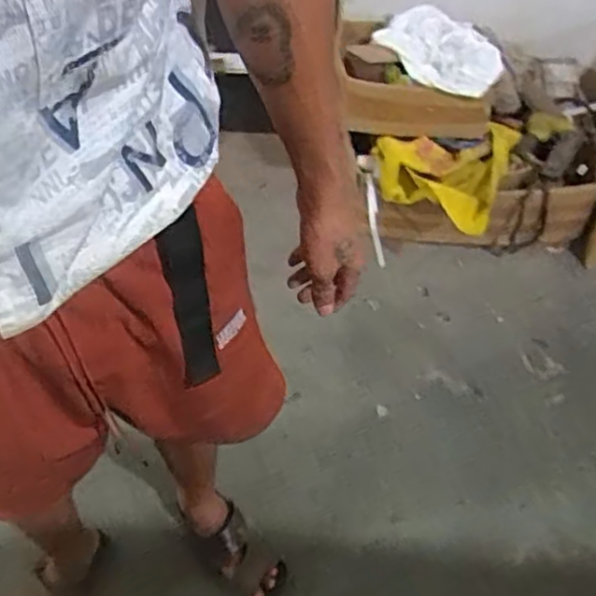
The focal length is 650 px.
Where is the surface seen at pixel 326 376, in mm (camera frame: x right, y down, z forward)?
(60, 164, 1363)

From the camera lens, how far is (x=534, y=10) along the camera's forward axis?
1.371 metres

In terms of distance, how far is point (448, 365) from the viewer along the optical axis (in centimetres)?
135.1

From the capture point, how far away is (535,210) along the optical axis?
54.38 inches

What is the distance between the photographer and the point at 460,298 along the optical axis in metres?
1.451

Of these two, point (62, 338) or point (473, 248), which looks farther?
point (473, 248)

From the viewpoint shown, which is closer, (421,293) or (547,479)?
(547,479)

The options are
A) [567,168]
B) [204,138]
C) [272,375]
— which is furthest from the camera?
[567,168]

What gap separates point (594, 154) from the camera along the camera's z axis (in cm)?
137.2

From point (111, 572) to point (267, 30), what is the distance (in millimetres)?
1052

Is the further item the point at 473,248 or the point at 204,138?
the point at 473,248

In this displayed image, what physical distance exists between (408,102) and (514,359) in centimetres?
57.7

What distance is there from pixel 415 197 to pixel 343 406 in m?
0.454

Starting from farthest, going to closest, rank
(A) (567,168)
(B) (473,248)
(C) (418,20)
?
(B) (473,248)
(A) (567,168)
(C) (418,20)

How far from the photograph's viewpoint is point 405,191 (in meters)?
1.325

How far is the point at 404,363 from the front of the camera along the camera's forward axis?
1.353 m

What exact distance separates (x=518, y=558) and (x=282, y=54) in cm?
100.2

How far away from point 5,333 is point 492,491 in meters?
1.020

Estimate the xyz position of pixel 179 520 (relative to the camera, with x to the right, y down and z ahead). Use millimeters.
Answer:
(-222, 419, 1218)

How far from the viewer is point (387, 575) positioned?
115.6 cm

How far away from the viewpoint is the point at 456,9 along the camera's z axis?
1.400 m

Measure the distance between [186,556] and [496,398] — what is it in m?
0.682

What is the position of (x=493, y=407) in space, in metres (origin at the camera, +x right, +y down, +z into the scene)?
(0.395, 0.222, 1.309)
